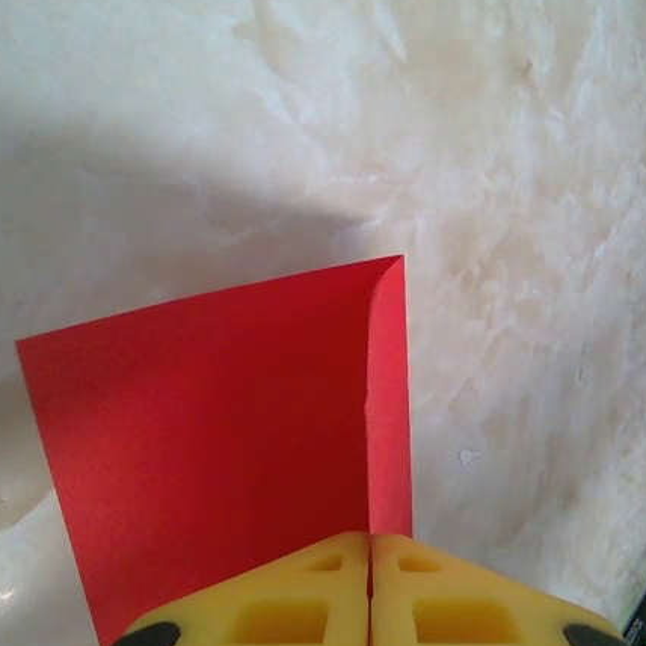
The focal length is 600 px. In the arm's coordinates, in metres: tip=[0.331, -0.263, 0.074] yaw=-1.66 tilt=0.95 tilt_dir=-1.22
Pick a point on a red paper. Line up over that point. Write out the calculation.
Red paper: at (227, 427)
Where the gripper would land: (213, 503)
Error right in the image ~ 0.003 m
Error up in the image ~ 0.015 m
Image right, in the arm's axes = (cos(yaw), sin(yaw)) = (cos(-1.66), sin(-1.66)) = (-0.089, -0.996)
Image up, in the arm's axes = (-sin(yaw), cos(yaw)) = (0.996, -0.089)
Move = error right * image right + error up * image up = 0.003 * (-0.089, -0.996) + 0.015 * (0.996, -0.089) = (0.015, -0.004) m
Target = tip + move = (0.331, -0.263) + (0.015, -0.004) = (0.346, -0.267) m
Length of the move = sqrt(0.015**2 + (-0.004)**2) = 0.016 m
Lined up before moving (within 0.02 m)? 0.016 < 0.02, so yes
